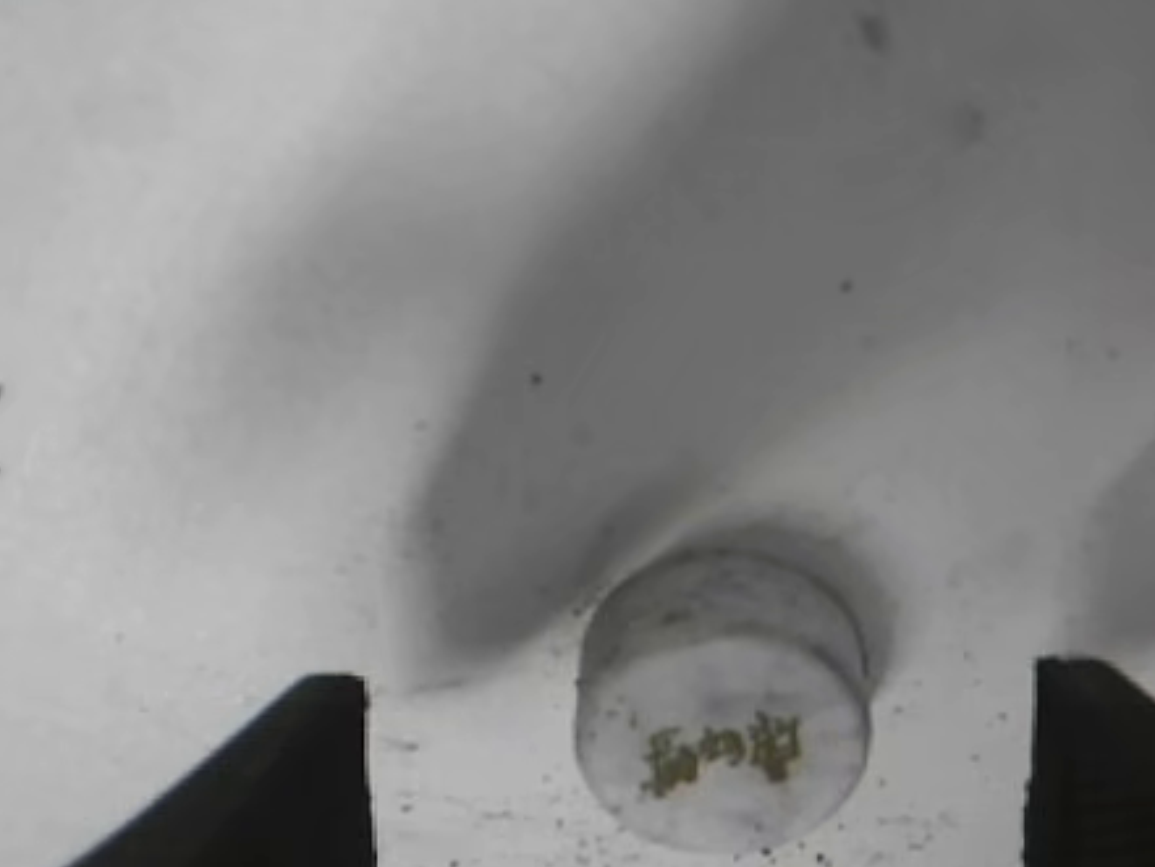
how far away is the cap from the camera in this shot
0.118 metres
need width of the cap
0.027 metres
